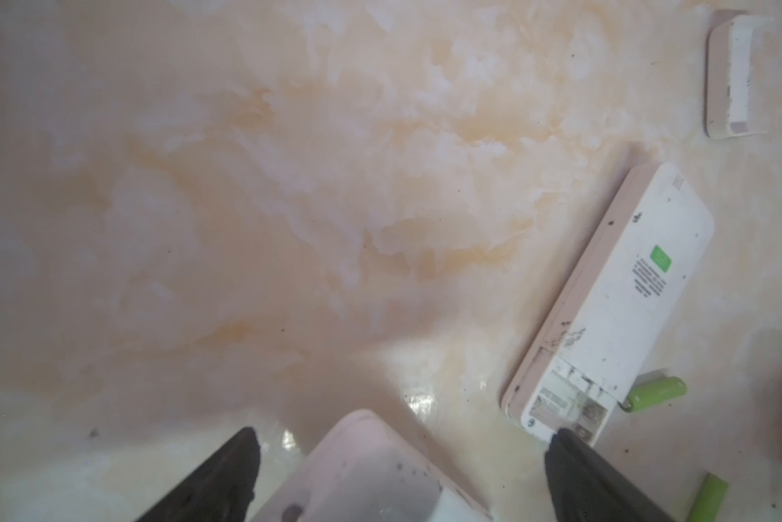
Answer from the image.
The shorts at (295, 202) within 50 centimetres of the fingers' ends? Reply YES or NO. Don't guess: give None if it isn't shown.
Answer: None
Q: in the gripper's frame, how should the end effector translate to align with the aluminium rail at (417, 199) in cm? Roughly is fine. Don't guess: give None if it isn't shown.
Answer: None
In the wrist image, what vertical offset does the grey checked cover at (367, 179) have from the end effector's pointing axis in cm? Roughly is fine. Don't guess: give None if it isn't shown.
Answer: None
